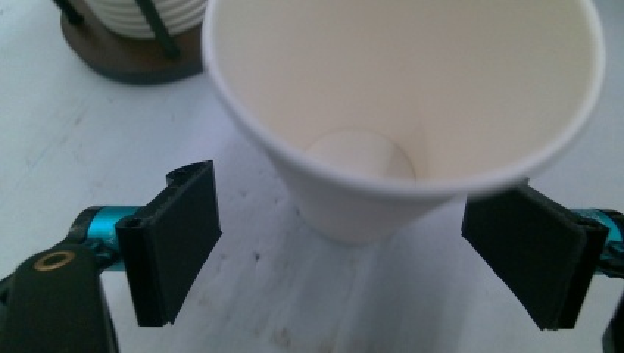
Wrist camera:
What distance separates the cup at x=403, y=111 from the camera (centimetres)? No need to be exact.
About 13 cm from the camera.
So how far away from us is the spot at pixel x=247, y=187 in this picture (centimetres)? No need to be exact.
Estimated at 15 cm.
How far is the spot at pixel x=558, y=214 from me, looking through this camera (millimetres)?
Close to 69 mm.
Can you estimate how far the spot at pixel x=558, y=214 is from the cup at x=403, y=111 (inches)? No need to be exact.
Just about 3 in.
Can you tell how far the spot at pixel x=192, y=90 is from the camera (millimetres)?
Somewhere near 169 mm.
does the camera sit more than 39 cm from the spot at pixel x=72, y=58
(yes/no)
no
